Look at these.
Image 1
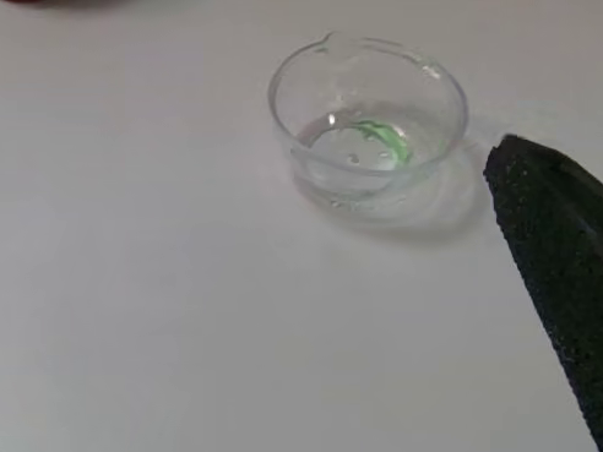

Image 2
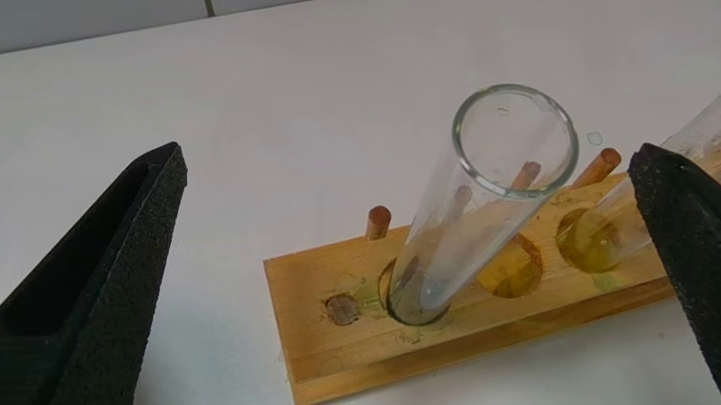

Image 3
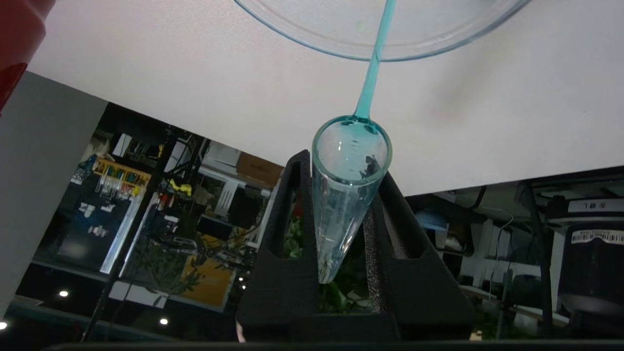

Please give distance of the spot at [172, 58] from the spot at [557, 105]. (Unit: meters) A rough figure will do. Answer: 0.26
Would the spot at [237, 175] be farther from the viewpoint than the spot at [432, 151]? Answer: yep
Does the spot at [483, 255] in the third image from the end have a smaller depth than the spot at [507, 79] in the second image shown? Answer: nope
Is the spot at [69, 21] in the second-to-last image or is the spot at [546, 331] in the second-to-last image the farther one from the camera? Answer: spot at [69, 21] in the second-to-last image
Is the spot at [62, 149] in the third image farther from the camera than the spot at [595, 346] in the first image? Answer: yep
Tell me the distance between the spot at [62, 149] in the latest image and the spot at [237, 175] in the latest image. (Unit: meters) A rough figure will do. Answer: 2.04
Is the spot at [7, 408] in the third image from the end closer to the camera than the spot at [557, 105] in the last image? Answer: nope
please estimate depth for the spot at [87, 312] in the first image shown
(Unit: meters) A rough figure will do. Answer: 0.34
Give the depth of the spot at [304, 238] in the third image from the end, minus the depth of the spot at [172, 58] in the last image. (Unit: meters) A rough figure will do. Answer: 0.13
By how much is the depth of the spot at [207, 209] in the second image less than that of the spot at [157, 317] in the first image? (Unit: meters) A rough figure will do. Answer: 0.06
